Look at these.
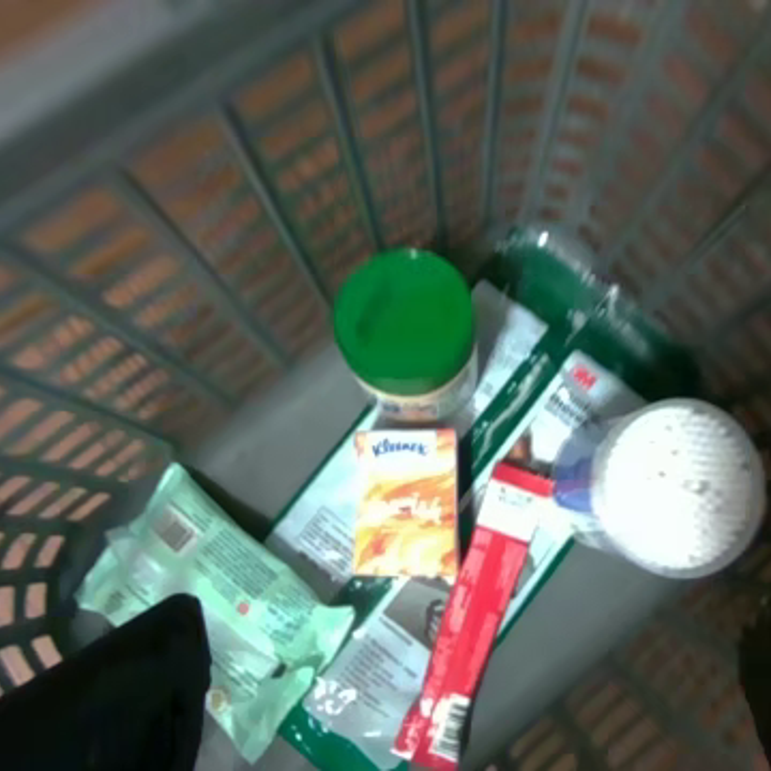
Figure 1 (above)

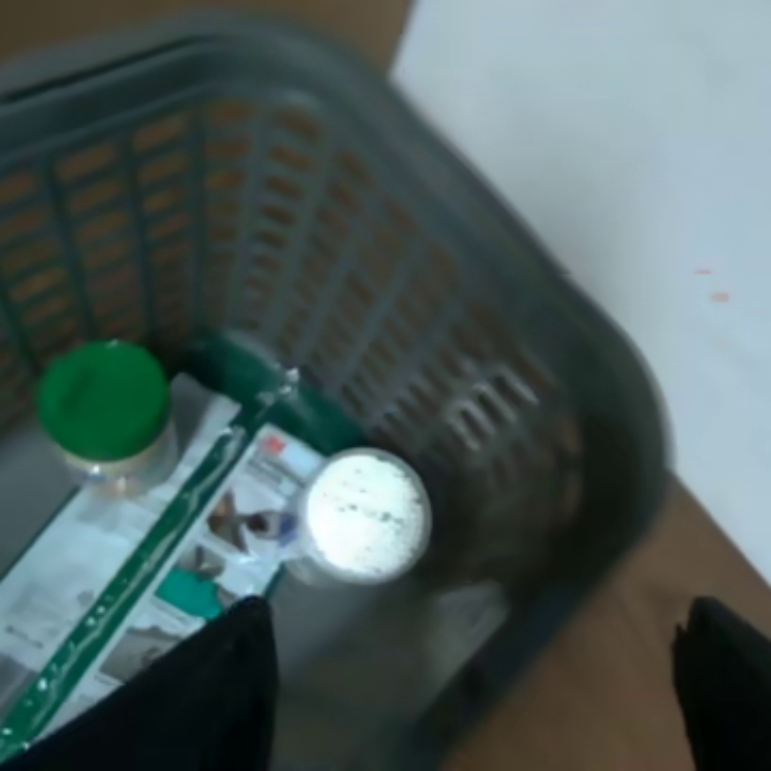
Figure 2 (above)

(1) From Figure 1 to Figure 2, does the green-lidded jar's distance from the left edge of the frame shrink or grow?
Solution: shrink
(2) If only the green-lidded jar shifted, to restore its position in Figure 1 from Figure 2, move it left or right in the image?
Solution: right
